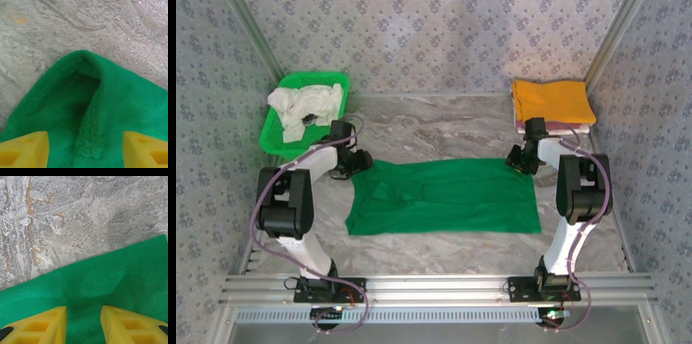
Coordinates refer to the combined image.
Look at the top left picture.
- what's the real distance the green t-shirt located at (138,115) to pixel (74,80)
- 5 cm.
- What is the distance between the camera and pixel (135,100)?
- 13 cm.
- Looking at this photo, what's the depth of the green t-shirt located at (138,115)?
- 13 cm.
- Please report the distance between the lens and pixel (65,85).
- 12 cm.
- For this image, determine the depth of pixel (4,29).
- 10 cm.
- Pixel (4,29) and pixel (135,100): distance?
- 10 cm.
